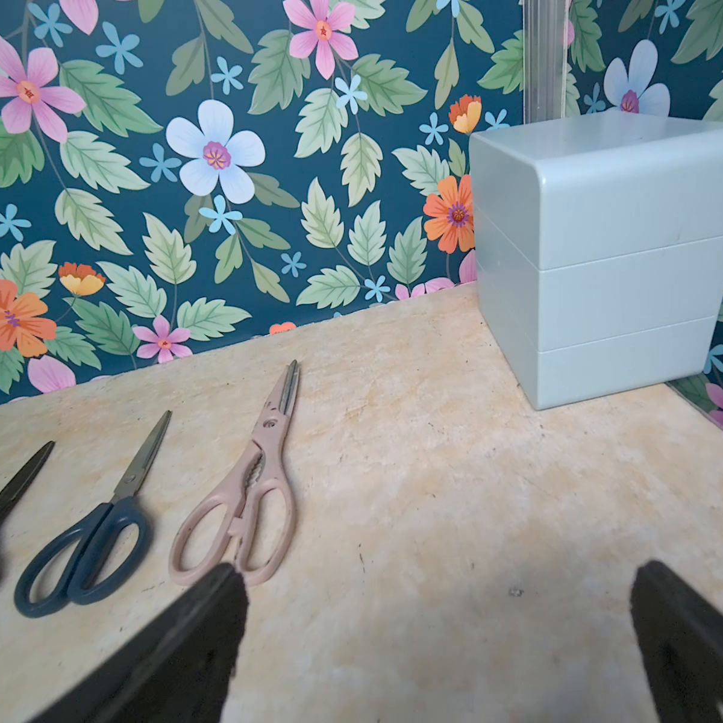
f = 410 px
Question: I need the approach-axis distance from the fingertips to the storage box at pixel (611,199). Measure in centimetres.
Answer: 19.2cm

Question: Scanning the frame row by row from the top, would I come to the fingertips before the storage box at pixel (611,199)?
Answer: No

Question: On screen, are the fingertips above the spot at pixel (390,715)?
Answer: Yes

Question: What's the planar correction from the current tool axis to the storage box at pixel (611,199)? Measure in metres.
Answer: Right: 0.114m / up: 0.058m

